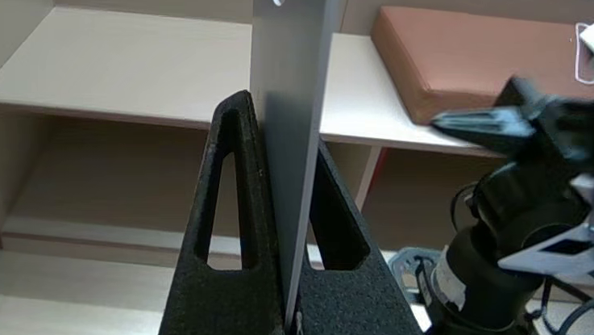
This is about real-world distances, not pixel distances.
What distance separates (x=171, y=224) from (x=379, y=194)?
0.527m

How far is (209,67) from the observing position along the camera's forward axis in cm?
108.7

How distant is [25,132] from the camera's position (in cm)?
106.6

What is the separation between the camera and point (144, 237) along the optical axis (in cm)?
110.0

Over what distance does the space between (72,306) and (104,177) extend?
316mm

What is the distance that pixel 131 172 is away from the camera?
1.229 metres

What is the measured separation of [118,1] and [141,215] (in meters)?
0.512

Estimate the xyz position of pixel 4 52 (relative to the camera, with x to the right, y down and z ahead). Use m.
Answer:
(-0.572, -0.223, 0.933)

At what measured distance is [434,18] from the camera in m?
1.234

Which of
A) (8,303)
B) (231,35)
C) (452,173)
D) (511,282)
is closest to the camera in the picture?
(511,282)

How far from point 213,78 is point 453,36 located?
1.723 ft

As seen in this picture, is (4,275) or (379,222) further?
(379,222)

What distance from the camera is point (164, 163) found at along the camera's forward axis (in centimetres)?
128.4

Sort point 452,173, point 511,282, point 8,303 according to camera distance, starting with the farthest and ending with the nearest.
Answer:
point 452,173, point 8,303, point 511,282

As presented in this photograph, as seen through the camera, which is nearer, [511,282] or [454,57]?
[511,282]

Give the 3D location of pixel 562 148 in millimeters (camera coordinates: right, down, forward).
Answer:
(183, -14, 398)

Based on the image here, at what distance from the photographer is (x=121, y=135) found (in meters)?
1.317

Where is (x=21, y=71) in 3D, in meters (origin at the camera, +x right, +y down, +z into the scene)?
(-0.538, -0.186, 0.938)

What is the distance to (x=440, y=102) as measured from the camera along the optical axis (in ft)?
3.314

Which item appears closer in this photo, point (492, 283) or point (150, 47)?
point (492, 283)

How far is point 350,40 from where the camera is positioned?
124.1cm

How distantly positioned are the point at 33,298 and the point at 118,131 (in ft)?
1.614

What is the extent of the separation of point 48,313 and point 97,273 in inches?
5.13
